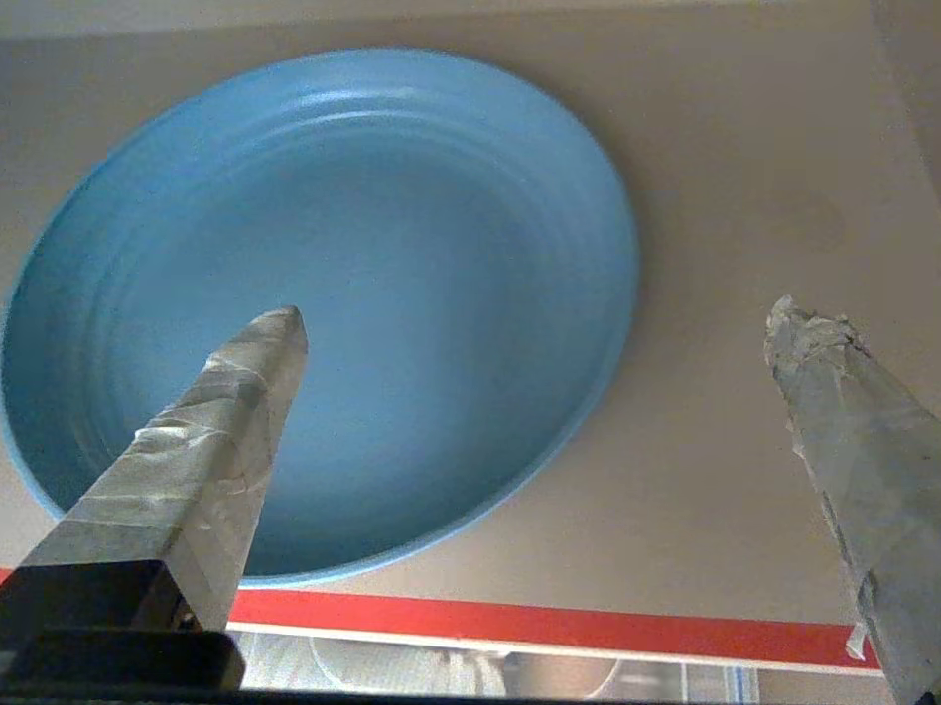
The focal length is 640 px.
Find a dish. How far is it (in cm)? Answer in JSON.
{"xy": [321, 306], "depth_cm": 22.7}
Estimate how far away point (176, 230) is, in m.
0.246
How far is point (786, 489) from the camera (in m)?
0.177
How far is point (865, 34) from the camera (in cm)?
26.6
